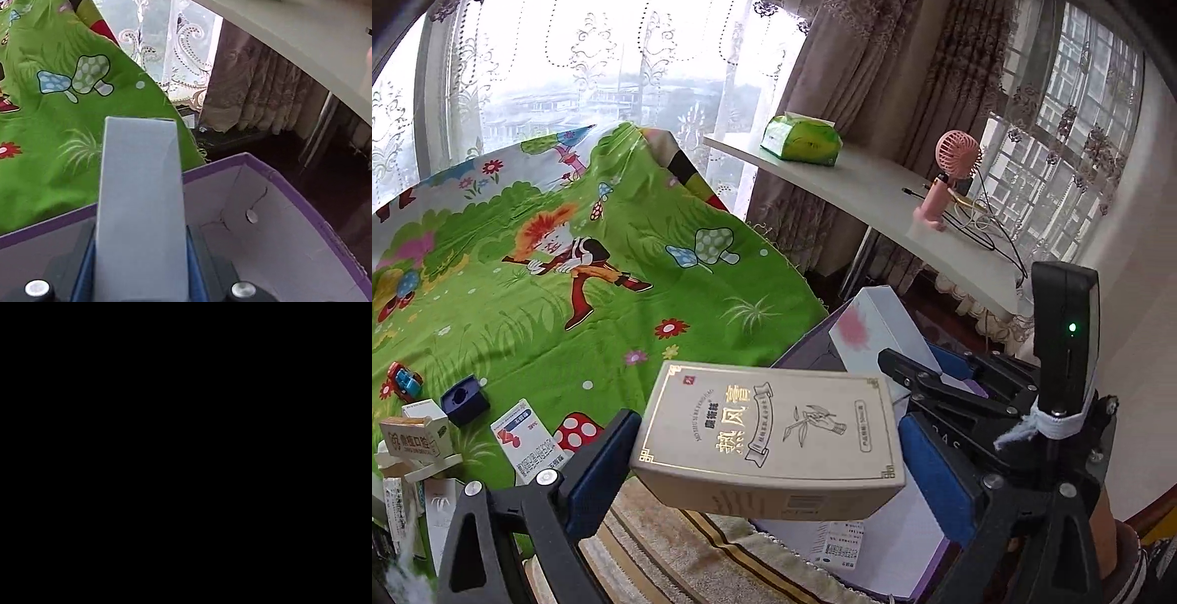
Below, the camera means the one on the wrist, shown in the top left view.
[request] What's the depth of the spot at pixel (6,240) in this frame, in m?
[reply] 0.194m
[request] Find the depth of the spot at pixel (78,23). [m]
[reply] 0.336m
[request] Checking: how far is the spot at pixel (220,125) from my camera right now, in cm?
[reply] 110.1cm
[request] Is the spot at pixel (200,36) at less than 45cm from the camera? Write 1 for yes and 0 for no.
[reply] 0
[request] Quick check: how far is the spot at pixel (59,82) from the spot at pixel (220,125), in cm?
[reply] 81.8cm
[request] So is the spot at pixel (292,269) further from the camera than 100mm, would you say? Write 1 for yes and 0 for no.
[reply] 1
